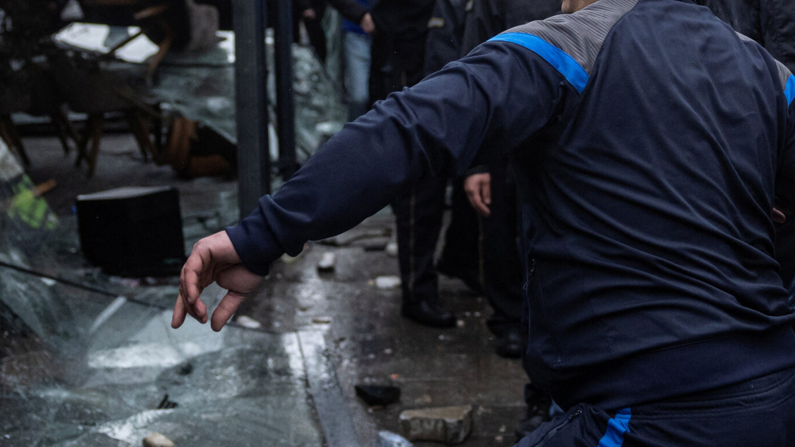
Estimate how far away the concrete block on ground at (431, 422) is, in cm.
450.4
